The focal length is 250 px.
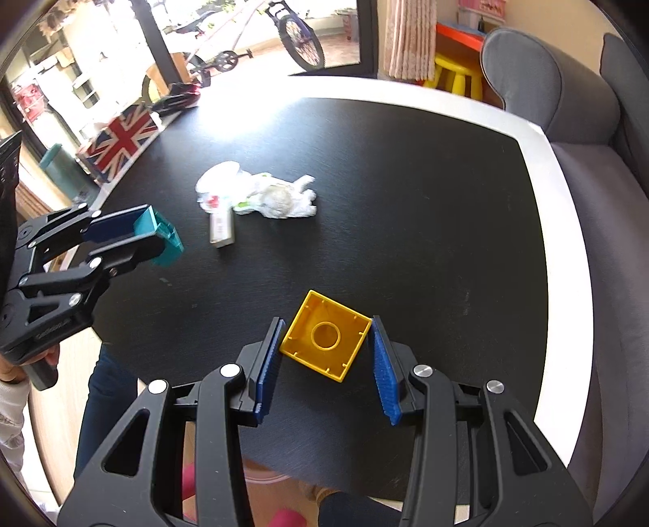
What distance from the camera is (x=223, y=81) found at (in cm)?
114.9

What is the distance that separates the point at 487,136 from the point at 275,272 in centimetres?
32.9

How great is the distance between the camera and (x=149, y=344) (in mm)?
186

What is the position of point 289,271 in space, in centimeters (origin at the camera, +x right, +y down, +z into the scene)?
(-2.8, 0.7, 20.3)

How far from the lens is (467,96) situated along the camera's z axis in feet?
3.024

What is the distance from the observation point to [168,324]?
0.636 ft

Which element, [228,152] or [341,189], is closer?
[341,189]

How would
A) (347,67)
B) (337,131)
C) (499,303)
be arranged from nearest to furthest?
(499,303) → (337,131) → (347,67)

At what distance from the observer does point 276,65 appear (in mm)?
1143

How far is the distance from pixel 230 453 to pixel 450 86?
148.6 centimetres

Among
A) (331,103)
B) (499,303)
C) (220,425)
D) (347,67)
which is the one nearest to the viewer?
(220,425)

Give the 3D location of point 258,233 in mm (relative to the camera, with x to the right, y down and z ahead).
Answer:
(-61, -27, 224)

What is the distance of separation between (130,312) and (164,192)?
16.7cm

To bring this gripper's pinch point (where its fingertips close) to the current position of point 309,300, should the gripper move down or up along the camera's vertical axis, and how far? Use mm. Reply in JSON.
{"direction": "up", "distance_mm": 20}

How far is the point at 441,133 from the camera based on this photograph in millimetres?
265

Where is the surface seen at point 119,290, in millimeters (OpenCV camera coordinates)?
(-241, 33, 218)

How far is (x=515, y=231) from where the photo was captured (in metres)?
0.193

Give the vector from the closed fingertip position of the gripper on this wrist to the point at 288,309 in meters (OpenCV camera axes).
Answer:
(-0.028, -0.001, 0.059)

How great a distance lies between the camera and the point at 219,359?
0.176 m

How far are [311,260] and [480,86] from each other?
1.382 meters

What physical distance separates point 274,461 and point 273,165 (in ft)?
0.942

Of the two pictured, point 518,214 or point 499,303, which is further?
point 518,214

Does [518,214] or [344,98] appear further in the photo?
[344,98]

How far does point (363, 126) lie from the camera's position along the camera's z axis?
282mm

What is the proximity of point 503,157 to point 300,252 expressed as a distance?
281 millimetres

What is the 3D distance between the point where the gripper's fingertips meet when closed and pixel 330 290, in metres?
0.064

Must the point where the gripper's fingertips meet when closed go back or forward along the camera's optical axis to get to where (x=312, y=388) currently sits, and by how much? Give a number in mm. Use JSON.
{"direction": "forward", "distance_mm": 30}
